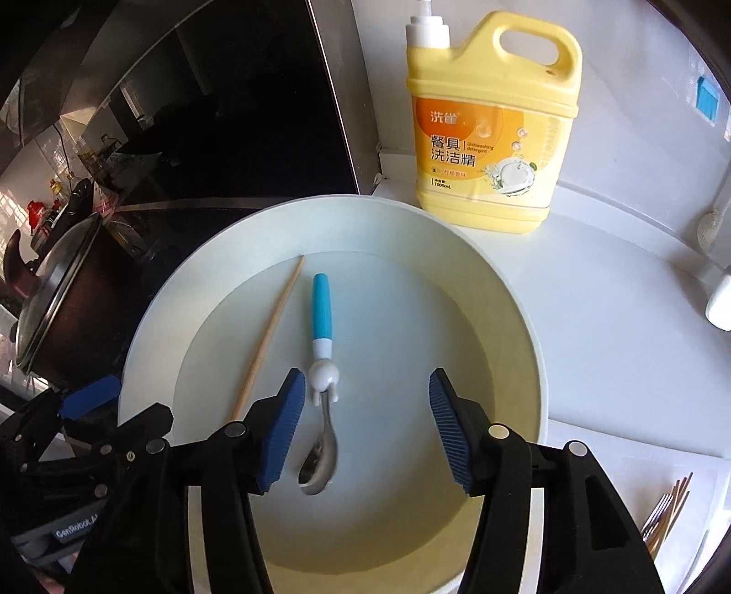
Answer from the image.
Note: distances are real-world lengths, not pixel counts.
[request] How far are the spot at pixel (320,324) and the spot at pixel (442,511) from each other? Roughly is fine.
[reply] Roughly 15 centimeters.
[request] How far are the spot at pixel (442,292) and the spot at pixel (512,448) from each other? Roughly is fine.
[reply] Roughly 16 centimeters.
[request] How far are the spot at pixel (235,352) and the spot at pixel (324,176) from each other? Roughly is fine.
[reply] Roughly 21 centimeters.
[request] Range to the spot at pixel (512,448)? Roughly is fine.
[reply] It's 7 centimeters away.
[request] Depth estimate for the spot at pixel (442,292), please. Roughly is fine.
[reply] Its depth is about 21 centimeters.
